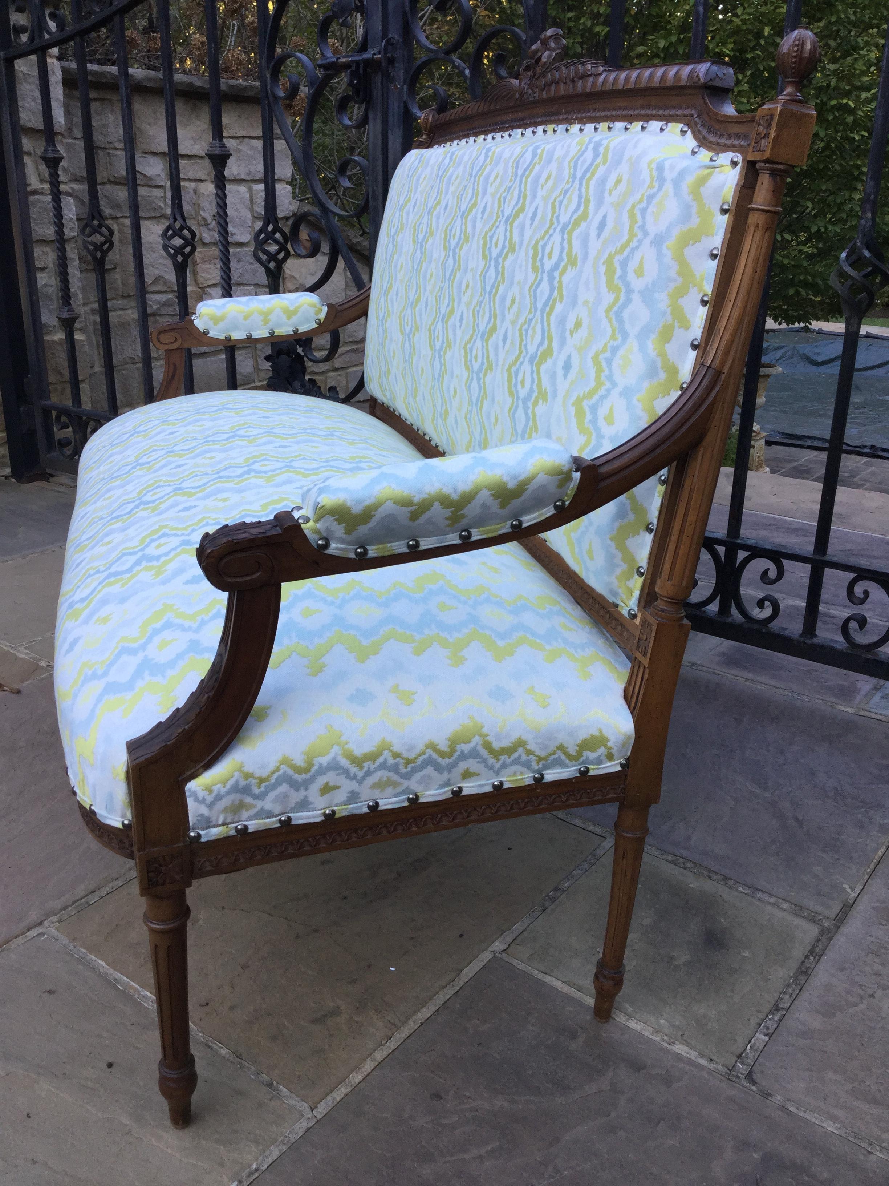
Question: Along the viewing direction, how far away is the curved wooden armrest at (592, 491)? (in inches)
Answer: 52.9 in

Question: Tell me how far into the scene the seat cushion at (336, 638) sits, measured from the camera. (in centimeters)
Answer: 141.3 cm

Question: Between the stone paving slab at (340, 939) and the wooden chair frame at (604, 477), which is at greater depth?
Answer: the stone paving slab

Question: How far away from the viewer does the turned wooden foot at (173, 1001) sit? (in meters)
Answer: 1.404 m

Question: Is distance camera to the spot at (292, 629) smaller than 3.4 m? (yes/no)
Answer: yes

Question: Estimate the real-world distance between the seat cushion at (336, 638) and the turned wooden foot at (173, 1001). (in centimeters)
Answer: 39.8 cm

